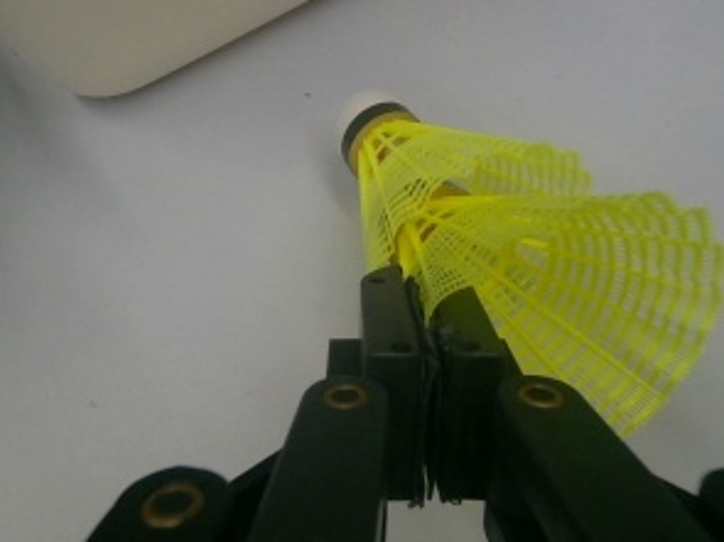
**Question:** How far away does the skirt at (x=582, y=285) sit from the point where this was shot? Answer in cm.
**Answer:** 14.4

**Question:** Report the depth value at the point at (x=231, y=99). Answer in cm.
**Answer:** 20.5

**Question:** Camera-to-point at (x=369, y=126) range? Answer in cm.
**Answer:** 16.2

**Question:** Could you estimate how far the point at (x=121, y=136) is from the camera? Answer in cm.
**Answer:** 20.4

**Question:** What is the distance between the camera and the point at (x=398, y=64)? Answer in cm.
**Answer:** 20.4

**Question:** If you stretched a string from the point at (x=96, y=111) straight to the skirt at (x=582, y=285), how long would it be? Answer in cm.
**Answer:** 18.9

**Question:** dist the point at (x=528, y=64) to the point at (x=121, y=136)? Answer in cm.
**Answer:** 15.6

